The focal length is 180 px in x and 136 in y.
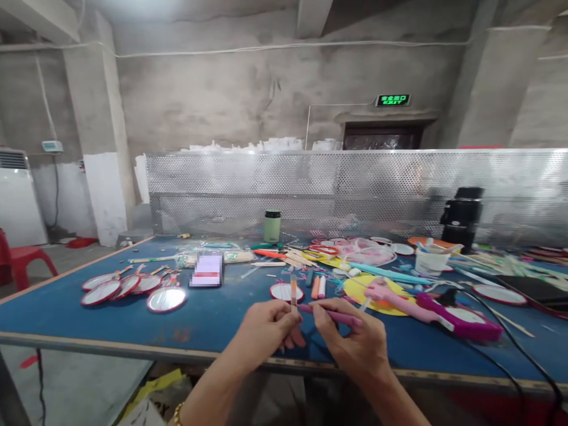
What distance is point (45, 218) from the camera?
10.297ft

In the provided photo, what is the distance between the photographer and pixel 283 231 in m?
1.008

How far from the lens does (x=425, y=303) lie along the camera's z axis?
1.363ft

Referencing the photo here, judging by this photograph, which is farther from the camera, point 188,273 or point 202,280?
point 188,273

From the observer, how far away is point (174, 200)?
2.589ft

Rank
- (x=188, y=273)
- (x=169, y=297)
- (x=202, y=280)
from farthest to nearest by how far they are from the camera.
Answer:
(x=188, y=273) > (x=202, y=280) > (x=169, y=297)

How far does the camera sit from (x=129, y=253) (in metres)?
0.587

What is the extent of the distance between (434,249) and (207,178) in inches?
36.11

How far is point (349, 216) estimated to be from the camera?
1101 millimetres

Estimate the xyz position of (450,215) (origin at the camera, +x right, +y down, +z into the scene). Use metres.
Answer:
(0.637, 0.015, 0.860)

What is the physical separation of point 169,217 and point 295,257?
63.9 cm

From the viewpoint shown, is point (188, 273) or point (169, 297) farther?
point (188, 273)

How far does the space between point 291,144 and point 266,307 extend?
257.1 cm

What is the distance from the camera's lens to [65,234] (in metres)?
3.270

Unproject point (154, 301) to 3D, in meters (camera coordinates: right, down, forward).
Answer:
(-0.260, 0.238, 0.327)

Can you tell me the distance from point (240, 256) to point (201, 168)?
595 mm

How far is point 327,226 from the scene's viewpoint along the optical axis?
106.2 centimetres

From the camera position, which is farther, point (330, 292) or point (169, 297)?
point (330, 292)

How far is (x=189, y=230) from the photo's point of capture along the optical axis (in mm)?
834

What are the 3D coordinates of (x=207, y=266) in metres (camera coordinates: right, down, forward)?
(-0.210, 0.192, 0.470)

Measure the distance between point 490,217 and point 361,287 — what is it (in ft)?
2.225

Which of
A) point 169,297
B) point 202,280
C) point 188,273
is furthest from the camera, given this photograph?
point 188,273

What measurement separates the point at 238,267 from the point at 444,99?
3.079m
